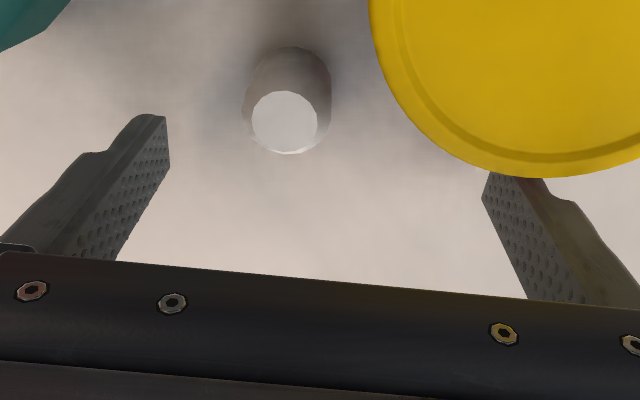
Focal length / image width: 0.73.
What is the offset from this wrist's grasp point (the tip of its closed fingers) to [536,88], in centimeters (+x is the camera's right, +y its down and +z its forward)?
(4.8, -1.2, -5.2)

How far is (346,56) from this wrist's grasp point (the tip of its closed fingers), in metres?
0.036

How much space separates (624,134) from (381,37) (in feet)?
0.218

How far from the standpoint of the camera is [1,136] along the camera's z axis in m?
0.183

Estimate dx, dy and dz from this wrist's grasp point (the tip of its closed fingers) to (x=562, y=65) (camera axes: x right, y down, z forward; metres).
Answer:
(0.052, -0.017, -0.055)

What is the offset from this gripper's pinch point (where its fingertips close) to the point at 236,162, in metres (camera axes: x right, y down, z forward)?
(-0.036, -0.001, 0.023)

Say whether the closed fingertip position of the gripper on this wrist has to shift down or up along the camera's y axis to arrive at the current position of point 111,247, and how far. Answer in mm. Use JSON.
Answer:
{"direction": "down", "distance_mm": 26}

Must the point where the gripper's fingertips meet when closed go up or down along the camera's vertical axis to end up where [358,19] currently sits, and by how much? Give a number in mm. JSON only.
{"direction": "up", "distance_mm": 45}

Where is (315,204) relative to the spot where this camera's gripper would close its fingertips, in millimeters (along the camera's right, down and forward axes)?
(-5, 16, 33)

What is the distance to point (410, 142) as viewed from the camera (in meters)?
0.179

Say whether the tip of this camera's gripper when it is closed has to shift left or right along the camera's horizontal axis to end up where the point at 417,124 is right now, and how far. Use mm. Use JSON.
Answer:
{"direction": "right", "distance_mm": 20}

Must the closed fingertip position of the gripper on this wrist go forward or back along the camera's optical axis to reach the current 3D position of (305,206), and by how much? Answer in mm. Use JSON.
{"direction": "forward", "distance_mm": 34}

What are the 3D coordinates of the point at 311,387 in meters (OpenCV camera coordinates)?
(-0.001, 0.025, 0.064)

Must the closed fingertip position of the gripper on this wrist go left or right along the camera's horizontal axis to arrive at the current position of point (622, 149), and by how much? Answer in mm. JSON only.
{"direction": "right", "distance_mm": 72}

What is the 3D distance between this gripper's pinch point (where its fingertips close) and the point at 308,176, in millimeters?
27

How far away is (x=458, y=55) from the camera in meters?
0.108

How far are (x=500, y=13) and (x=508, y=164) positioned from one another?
37mm

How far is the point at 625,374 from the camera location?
0.068 meters

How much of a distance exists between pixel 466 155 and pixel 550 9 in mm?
37

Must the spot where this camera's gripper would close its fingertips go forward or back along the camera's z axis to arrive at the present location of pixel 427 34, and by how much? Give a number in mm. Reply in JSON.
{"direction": "back", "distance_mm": 58}
